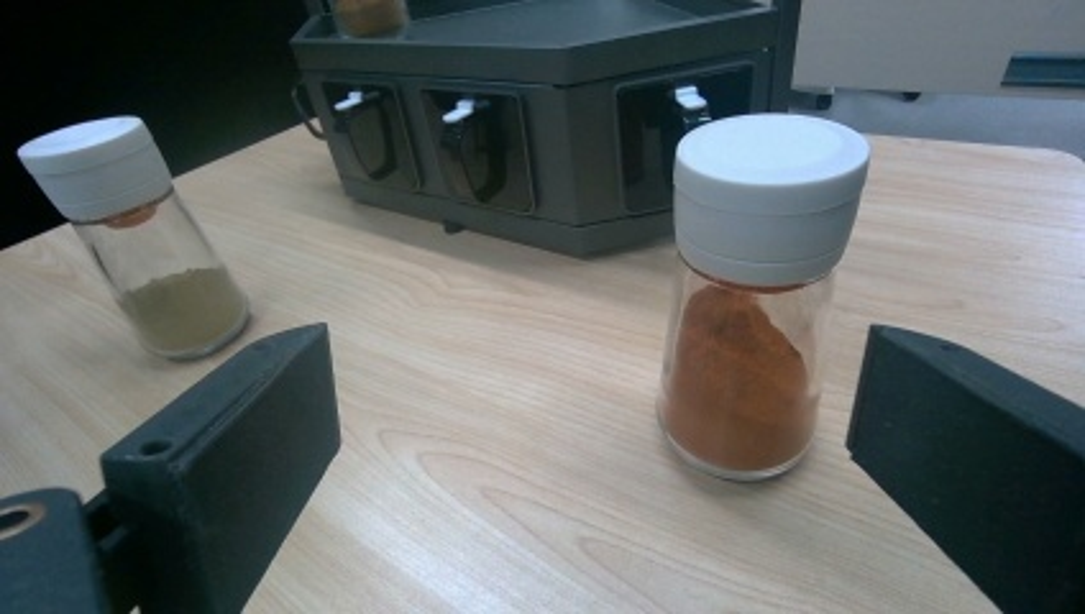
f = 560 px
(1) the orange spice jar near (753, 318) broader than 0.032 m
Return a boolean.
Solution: true
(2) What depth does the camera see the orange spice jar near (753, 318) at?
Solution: Maybe 7.0 in.
